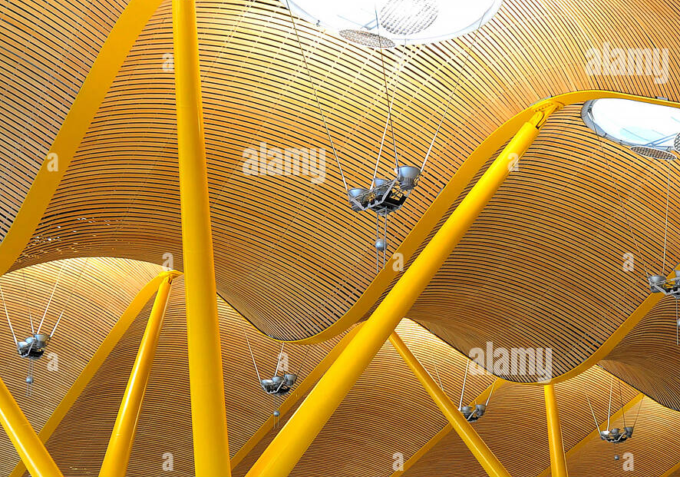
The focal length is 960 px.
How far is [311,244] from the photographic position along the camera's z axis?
19.0 metres

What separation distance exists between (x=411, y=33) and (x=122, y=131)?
16.4 feet

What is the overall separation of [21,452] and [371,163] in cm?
801

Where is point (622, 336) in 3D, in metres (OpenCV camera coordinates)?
(6.67, 2.32, 23.22)

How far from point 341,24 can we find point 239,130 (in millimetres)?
2594

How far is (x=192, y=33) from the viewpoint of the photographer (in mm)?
11269

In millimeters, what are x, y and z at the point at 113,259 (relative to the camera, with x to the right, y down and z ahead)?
(-6185, 570, 25822)

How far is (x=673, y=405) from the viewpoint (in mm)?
28189

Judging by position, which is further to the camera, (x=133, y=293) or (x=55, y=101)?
(x=133, y=293)

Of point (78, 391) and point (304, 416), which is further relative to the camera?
point (78, 391)

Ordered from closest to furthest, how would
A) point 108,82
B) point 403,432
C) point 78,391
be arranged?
point 108,82 < point 78,391 < point 403,432

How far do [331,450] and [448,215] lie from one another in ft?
60.8

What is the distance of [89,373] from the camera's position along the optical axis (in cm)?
2757

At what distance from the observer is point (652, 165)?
1964cm

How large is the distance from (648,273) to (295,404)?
1394cm

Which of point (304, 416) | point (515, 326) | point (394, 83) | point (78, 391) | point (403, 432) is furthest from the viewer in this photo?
point (403, 432)

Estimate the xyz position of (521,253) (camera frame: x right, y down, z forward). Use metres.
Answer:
(4.01, 0.32, 21.51)

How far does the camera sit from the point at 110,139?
1538 cm

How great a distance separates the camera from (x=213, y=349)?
34.2ft

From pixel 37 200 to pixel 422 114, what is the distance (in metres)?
6.68

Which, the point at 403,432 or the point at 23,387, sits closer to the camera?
the point at 23,387

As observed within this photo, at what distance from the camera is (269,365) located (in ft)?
97.5

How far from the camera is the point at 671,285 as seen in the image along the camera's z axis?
755 inches
